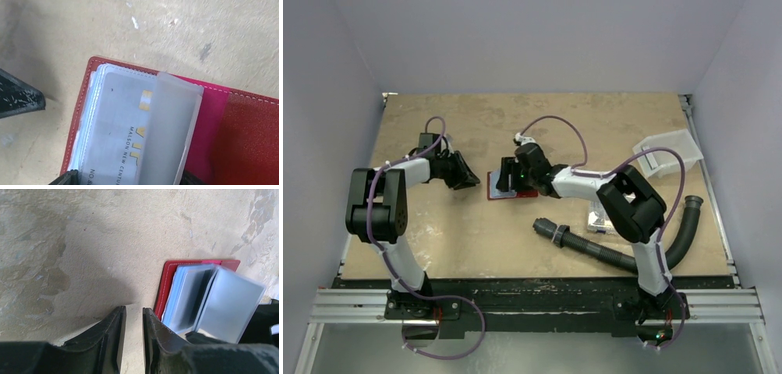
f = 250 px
Need depth of the grey card @ [113, 148] from the camera. Use inches.
5.3 in.
How far is the grey card @ [113, 148] laterally from where the fingertips are (inches)?
0.3 in left.
